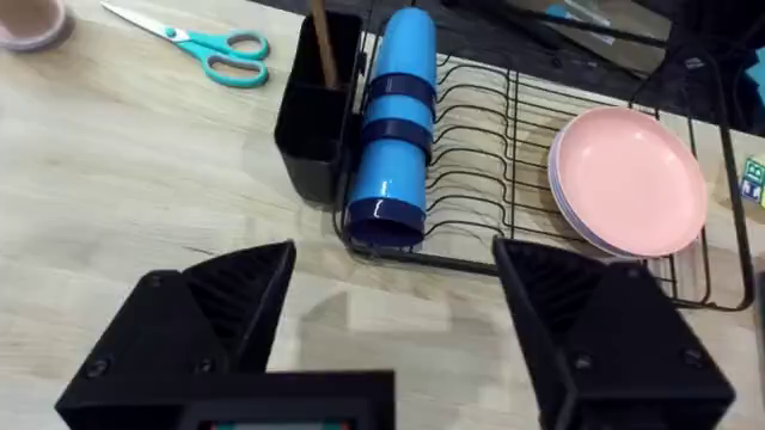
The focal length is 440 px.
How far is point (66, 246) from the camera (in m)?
0.414
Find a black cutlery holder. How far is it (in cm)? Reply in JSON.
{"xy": [313, 120], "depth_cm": 41.9}
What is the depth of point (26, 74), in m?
0.464
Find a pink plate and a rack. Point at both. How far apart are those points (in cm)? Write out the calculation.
Pink plate: at (628, 179), depth: about 49.8 cm
Rack: at (513, 155), depth: about 52.3 cm
Offset across the image: about 12.7 cm
Depth offset = 52.3 - 49.8 = 2.5 cm
Straight-line distance = sqrt(offset across the image^2 + depth offset^2) = sqrt(12.7^2 + 2.5^2) = 12.9 cm
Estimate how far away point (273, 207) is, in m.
0.458
